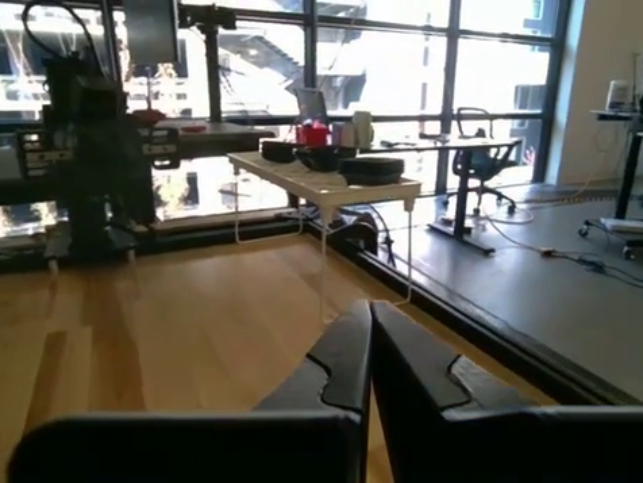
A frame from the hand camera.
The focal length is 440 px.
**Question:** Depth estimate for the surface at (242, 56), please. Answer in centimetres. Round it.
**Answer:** It's roughly 318 centimetres from the lens.

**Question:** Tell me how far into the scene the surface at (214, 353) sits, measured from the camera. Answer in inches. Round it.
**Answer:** It's 18 inches away.

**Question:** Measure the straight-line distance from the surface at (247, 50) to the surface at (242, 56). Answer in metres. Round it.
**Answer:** Approximately 0.06 metres.

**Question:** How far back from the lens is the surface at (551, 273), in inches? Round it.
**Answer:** That's 110 inches.

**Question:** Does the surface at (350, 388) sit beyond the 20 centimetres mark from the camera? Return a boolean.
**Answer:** False

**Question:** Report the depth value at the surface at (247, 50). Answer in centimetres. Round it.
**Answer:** 319 centimetres from the camera.

